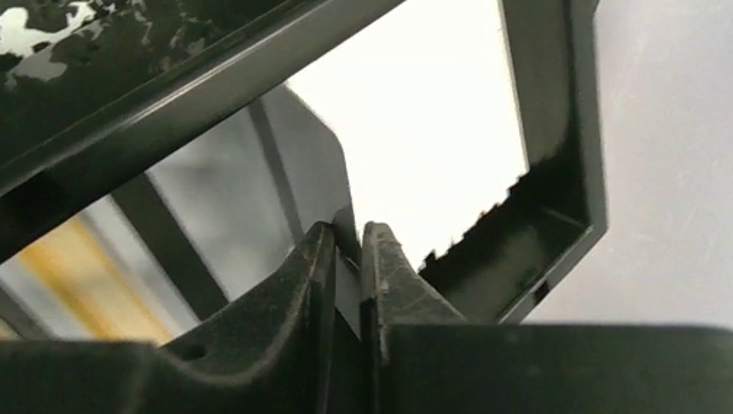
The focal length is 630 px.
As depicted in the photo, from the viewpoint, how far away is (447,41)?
151 mm

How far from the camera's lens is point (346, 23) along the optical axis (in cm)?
10.5

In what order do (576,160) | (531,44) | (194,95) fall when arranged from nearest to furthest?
(194,95)
(531,44)
(576,160)

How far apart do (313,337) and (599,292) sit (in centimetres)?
26.4

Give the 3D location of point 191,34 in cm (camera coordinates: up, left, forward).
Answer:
(3.4, 3.5, 12.3)

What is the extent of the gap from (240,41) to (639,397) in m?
0.079

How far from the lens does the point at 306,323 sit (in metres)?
0.089

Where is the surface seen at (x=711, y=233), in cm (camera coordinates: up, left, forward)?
(-1.2, -15.9, 28.7)

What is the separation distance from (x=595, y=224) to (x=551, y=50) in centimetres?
6.7

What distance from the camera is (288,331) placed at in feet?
0.267

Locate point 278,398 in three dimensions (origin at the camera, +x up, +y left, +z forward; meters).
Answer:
(-0.018, 0.008, 0.063)

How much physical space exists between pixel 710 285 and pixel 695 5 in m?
0.135

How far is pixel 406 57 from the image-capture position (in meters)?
0.146

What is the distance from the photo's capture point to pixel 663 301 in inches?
11.85

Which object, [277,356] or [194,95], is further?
[194,95]

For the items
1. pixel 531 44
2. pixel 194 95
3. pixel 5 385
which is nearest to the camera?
pixel 5 385

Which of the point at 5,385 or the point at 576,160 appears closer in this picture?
the point at 5,385

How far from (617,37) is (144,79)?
10.84 inches

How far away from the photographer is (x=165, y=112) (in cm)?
9.1

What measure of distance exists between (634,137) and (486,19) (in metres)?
0.192

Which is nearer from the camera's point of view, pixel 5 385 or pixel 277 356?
pixel 5 385

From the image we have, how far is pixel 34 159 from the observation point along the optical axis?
0.085 meters

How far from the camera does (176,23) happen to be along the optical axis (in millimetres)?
131
